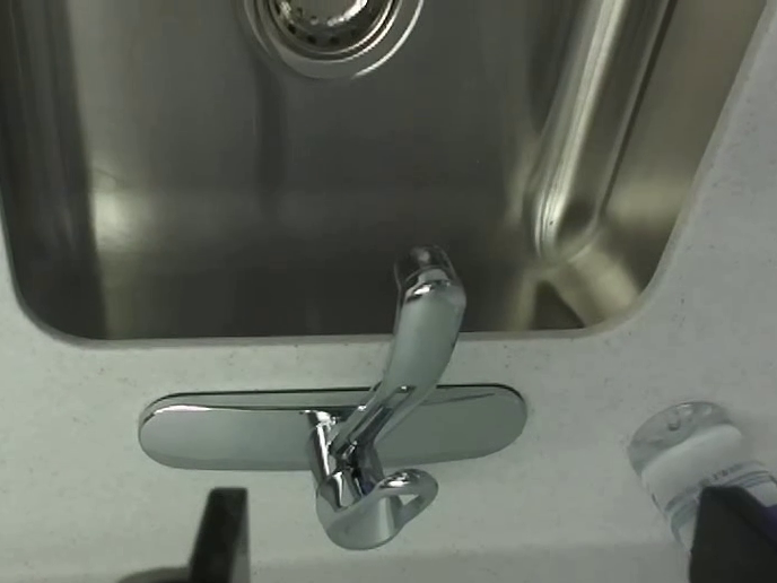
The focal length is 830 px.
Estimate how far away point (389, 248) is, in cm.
61.9
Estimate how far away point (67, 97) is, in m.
0.528
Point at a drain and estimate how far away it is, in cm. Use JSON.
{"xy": [332, 37], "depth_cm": 54.8}
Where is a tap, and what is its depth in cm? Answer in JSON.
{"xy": [373, 501], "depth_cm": 45.1}
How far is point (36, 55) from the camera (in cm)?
50.1
